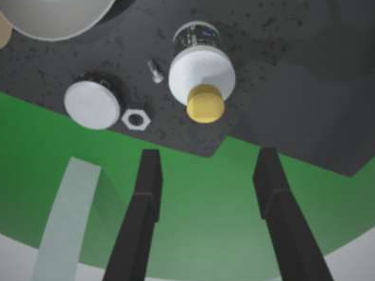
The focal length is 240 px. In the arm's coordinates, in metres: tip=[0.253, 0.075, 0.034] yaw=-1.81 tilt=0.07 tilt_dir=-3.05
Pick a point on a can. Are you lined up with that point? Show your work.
Can: pixel (94, 100)
Spot straight below the gripper: (202, 98)
Error right in the image ≈ -0.138 m
Error up in the image ≈ -0.070 m
Image right, in the arm's axes = (cos(yaw), sin(yaw)) = (cos(-1.81), sin(-1.81)) = (-0.237, -0.972)
Image up, in the arm's axes = (-sin(yaw), cos(yaw)) = (0.972, -0.237)
Move = error right × image right + error up × image up = -0.138 × (-0.237, -0.972) + (-0.070) × (0.972, -0.237) = (-0.035, 0.151) m
Target = tip + move = (0.253, 0.075) + (-0.035, 0.151) = (0.218, 0.226) m
Distance to move = √((-0.035)² + 0.151²) = 0.155 m
Lined up (within 0.02 m)? 0.155 ≥ 0.02, so no
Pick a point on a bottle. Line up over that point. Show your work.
Bottle: pixel (200, 71)
Spot straight below the gripper: (202, 98)
Error right in the image ≈ 0.000 m
Error up in the image ≈ 0.011 m
Image right, in the arm's axes = (cos(yaw), sin(yaw)) = (cos(-1.81), sin(-1.81)) = (-0.237, -0.972)
Image up, in the arm's axes = (-sin(yaw), cos(yaw)) = (0.972, -0.237)
Move = error right × image right + error up × image up = 0.000 × (-0.237, -0.972) + 0.011 × (0.972, -0.237) = (0.011, -0.003) m
Target = tip + move = (0.253, 0.075) + (0.011, -0.003) = (0.264, 0.072) m
Distance to move = √(0.011² + (-0.003)²) = 0.011 m
Lined up to begin with (within 0.02 m)? 0.011 < 0.02, so yes
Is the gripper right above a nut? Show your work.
Nut: pixel (136, 120)
Spot straight below the gripper: (202, 98)
Error right in the image ≈ -0.090 m
Error up in the image ≈ -0.129 m
Image right, in the arm's axes = (cos(yaw), sin(yaw)) = (cos(-1.81), sin(-1.81)) = (-0.237, -0.972)
Image up, in the arm's axes = (-sin(yaw), cos(yaw)) = (0.972, -0.237)
Move = error right × image right + error up × image up = -0.090 × (-0.237, -0.972) + (-0.129) × (0.972, -0.237) = (-0.104, 0.118) m
Target = tip + move = (0.253, 0.075) + (-0.104, 0.118) = (0.149, 0.193) m
Distance to move = √((-0.104)² + 0.118²) = 0.157 m
Lined up (within 0.02 m)? 0.157 ≥ 0.02, so no
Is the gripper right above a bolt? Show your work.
Bolt: pixel (155, 71)
Spot straight below the gripper: (202, 98)
Error right in the image ≈ -0.052 m
Error up in the image ≈ -0.043 m (measured parallel to the ground, though from here the point appears above the landing spot)
Image right, in the arm's axes = (cos(yaw), sin(yaw)) = (cos(-1.81), sin(-1.81)) = (-0.237, -0.972)
Image up, in the arm's axes = (-sin(yaw), cos(yaw)) = (0.972, -0.237)
Move = error right × image right + error up × image up = -0.052 × (-0.237, -0.972) + (-0.043) × (0.972, -0.237) = (-0.029, 0.061) m
Target = tip + move = (0.253, 0.075) + (-0.029, 0.061) = (0.224, 0.136) m
Distance to move = √((-0.029)² + 0.061²) = 0.068 m
Lined up (within 0.02 m)? 0.068 ≥ 0.02, so no
